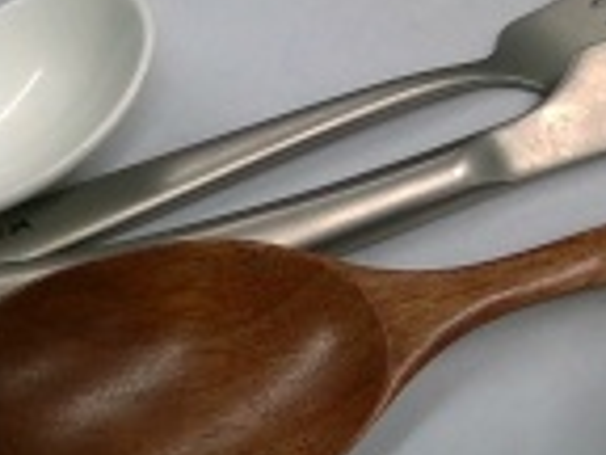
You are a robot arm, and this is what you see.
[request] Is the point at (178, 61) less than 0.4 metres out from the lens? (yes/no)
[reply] yes
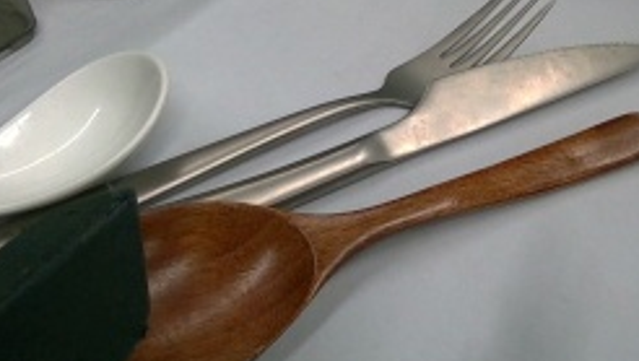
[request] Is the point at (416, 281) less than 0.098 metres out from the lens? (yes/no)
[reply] no
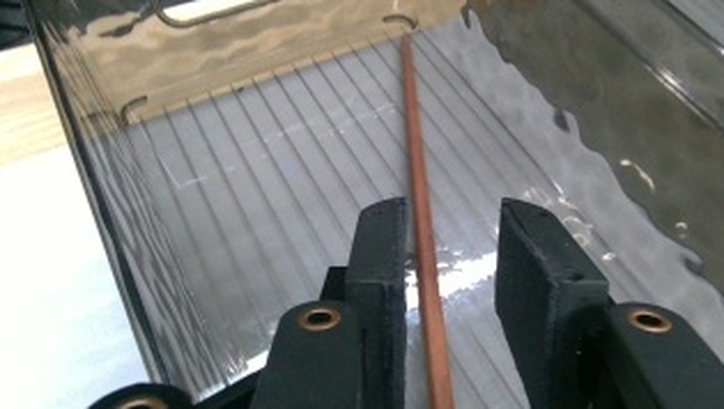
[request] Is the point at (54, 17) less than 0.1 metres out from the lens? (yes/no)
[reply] no
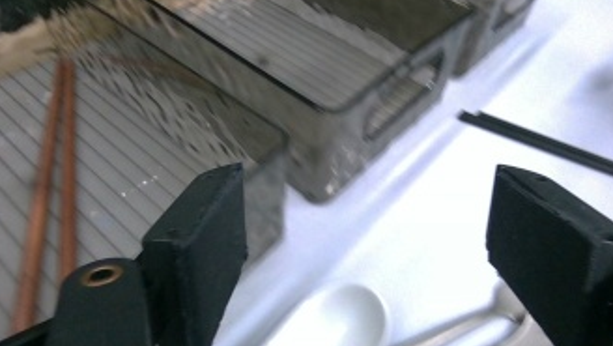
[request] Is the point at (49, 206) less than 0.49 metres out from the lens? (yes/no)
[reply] yes
